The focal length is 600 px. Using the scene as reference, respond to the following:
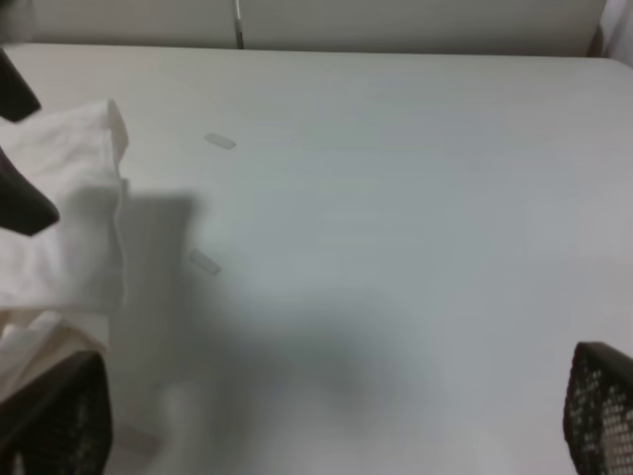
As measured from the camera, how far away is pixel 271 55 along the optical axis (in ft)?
2.177

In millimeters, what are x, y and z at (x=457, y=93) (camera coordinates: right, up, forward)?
(142, 148, 620)

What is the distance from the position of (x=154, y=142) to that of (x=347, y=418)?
331 mm

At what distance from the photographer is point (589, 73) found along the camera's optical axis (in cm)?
64.5

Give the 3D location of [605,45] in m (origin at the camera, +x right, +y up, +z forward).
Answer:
(0.327, 0.220, 0.693)

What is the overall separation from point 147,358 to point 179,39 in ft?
1.418

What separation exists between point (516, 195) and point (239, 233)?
0.241m

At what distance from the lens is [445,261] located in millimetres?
434

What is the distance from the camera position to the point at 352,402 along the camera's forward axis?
0.355 m

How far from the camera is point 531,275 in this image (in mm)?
430

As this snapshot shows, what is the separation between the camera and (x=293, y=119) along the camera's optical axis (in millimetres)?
588

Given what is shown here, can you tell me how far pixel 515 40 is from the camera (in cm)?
68.6

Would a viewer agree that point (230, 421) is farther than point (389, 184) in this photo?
No

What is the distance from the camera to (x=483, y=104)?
60.9cm

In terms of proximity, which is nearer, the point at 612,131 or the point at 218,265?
the point at 218,265

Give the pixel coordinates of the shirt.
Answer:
(69, 219)

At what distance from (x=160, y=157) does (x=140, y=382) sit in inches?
9.50

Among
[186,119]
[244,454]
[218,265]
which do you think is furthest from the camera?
[186,119]
